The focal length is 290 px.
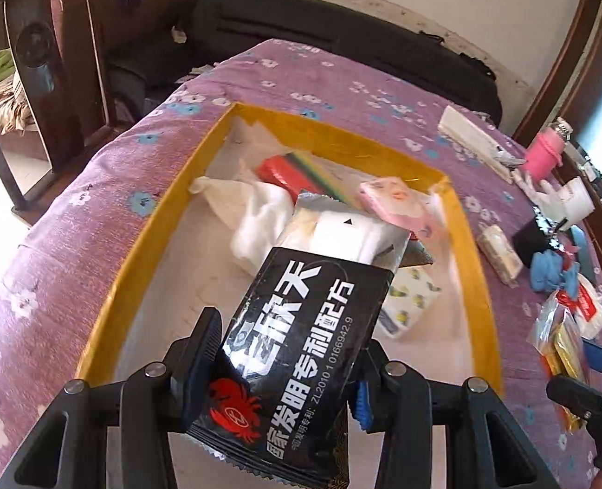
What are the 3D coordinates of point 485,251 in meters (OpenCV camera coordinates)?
(0.213, 0.008, 0.278)

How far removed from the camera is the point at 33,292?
118 mm

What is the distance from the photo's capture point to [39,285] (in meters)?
0.122

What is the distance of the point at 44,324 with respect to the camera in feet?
0.365

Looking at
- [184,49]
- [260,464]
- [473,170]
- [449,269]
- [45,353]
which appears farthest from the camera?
[184,49]

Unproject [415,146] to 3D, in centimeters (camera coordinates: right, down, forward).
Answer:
(16.1, -13.5, 35.9)

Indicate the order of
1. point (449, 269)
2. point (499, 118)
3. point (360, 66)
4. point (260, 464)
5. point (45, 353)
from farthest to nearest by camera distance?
point (499, 118)
point (360, 66)
point (449, 269)
point (45, 353)
point (260, 464)

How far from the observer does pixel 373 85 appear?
1.705ft

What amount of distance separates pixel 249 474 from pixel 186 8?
1.792 m

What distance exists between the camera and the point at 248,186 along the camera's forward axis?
0.200 m

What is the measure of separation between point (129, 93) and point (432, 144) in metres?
1.170

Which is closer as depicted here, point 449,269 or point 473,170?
point 449,269

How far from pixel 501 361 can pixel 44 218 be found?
41.4 cm

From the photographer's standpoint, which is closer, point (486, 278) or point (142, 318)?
point (142, 318)

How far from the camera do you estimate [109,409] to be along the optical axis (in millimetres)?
58

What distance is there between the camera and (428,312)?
0.681 ft

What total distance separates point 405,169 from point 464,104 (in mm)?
1510

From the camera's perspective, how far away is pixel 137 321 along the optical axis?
0.448 ft

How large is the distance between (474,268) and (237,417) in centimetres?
20.8

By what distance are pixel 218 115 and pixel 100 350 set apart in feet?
0.866

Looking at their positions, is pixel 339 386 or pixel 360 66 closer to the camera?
pixel 339 386

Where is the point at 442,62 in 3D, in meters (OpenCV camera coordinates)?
(0.805, -0.983, 1.194)

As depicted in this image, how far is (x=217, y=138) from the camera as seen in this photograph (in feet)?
0.711
